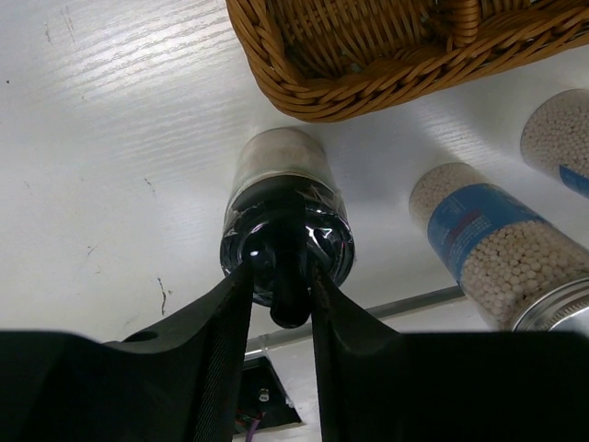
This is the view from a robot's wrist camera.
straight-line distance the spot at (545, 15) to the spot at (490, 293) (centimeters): 14.0
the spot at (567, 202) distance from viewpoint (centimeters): 28.2
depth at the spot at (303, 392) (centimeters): 37.0
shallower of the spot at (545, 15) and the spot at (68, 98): spot at (545, 15)
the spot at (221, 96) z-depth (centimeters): 23.1
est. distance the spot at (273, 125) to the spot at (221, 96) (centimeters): 3.8
